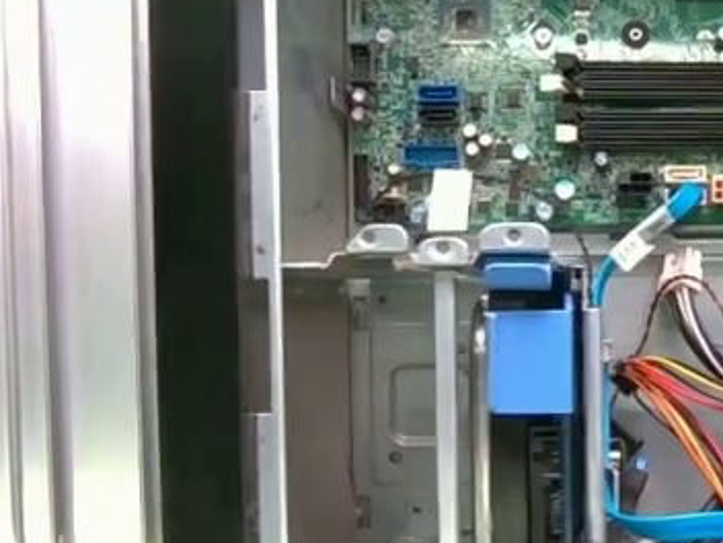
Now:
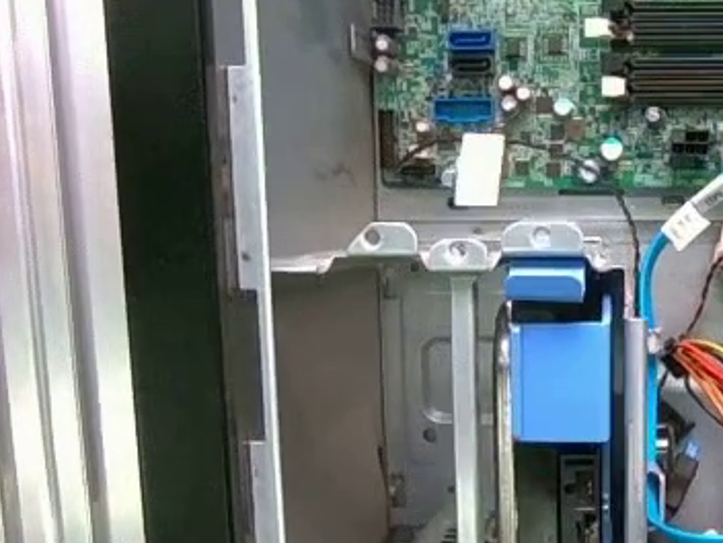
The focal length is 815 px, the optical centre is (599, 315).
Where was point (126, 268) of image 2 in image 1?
[156, 258]
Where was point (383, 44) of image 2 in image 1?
[359, 96]
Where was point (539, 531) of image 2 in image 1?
[510, 500]
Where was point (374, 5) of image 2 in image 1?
[352, 62]
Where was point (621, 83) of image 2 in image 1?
[573, 130]
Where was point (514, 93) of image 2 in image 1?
[477, 140]
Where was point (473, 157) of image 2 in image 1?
[444, 190]
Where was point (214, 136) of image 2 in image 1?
[238, 147]
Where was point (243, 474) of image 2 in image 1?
[249, 442]
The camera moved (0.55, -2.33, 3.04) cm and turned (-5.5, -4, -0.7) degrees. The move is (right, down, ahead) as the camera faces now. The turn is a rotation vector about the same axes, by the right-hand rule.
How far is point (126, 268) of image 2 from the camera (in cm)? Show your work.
In image 1: (156, 258)
Lens distortion: small
Corrected for the turn = (156, 258) rotated by (5.5, 4, 0.7) degrees = (224, 177)
Disparity in x = 224 - 126 = 98 px
Pixels from centre = 224 - 599 = -375 px
Depth = (focal length * move right - pixels from centre * move ahead) / disparity = (815 * 0.55 - (-375) * 3.04) / 98 = (448.25 - (-1140)) / 98 = 1588.25 / 98 = 16.2 cm
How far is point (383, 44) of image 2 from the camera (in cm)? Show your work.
In image 1: (359, 96)
Lens distortion: small
Corrected for the turn = (359, 96) rotated by (5.5, 4, 0.7) degrees = (416, 12)
Disparity in x = 416 - 383 = 33 px
Pixels from centre = 416 - 599 = -183 px
Depth = (focal length * move right - pixels from centre * move ahead) / disparity = (815 * 0.55 - (-183) * 3.04) / 33 = (448.25 - (-556.32)) / 33 = 1004.57 / 33 = 30.4 cm
